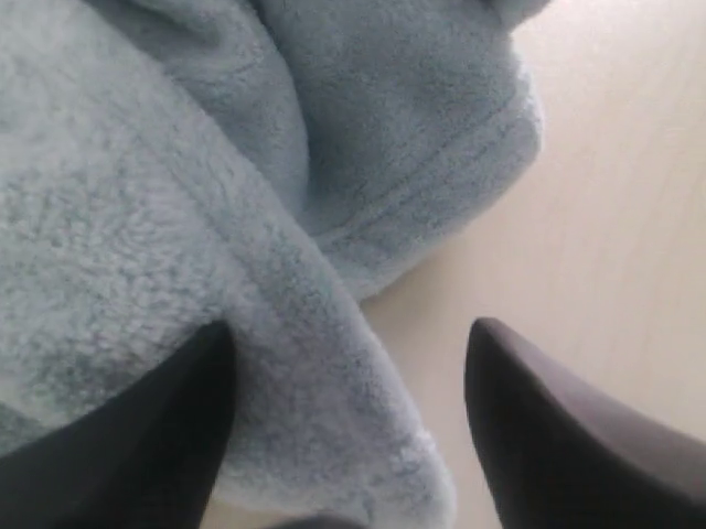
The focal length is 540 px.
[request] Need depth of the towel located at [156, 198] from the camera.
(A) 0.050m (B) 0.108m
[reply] (B)
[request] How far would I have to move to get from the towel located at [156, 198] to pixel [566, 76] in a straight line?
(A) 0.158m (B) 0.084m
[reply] (A)
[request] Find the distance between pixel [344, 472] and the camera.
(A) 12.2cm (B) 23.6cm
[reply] (A)
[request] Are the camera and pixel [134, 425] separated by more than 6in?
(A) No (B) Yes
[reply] (A)
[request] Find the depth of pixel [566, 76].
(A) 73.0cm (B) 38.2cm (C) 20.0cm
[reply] (C)
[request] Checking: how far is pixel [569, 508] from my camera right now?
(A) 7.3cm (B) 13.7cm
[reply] (A)
